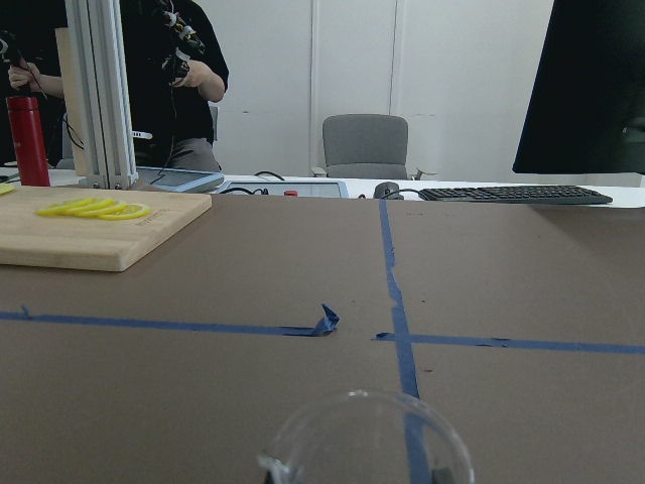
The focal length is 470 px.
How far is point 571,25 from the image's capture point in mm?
641

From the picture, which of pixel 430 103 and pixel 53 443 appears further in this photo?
pixel 430 103

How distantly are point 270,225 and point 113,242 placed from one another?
18.3cm

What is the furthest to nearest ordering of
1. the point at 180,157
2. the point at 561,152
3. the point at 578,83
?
the point at 180,157 → the point at 561,152 → the point at 578,83

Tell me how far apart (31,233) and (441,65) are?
7.666ft

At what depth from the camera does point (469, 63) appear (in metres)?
2.406

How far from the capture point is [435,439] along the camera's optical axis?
0.224m

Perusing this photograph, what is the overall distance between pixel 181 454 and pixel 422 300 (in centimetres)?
21.8

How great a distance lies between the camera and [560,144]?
719 mm

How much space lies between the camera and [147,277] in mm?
402

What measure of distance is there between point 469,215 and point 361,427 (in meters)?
0.442

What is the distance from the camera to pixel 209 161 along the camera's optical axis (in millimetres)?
1634

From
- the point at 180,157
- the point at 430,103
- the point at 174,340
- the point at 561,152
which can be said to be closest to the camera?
the point at 174,340

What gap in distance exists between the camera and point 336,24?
236.9 cm

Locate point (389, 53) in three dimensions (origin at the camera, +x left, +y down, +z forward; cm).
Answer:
(-33.9, -96.2, 240.5)

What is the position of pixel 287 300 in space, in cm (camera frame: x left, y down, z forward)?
(2.8, 4.7, 36.5)

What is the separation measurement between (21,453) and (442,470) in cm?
19.0

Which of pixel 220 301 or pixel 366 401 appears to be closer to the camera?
pixel 366 401

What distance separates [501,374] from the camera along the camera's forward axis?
278 mm

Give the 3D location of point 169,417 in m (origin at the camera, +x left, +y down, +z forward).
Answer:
(0.078, 0.090, 0.236)

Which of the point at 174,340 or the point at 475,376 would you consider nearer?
the point at 475,376

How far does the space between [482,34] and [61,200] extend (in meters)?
2.333

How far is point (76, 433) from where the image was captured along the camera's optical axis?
224 mm
